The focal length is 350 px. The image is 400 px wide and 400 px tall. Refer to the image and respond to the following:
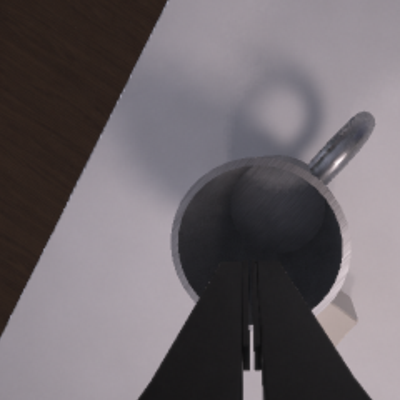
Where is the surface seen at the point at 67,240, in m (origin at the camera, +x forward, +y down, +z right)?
(0.288, 0.033, -0.100)

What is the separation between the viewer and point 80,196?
279 millimetres

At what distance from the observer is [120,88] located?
1071 millimetres

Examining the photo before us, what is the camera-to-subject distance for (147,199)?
26.5 cm

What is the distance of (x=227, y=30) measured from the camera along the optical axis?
0.766 ft

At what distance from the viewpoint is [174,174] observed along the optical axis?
0.256 meters

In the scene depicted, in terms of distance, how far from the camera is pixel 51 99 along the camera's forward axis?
3.731ft

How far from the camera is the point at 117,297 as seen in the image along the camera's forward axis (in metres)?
0.283

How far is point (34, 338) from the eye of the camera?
31.0cm

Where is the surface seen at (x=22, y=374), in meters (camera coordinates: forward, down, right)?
(0.319, 0.152, -0.152)
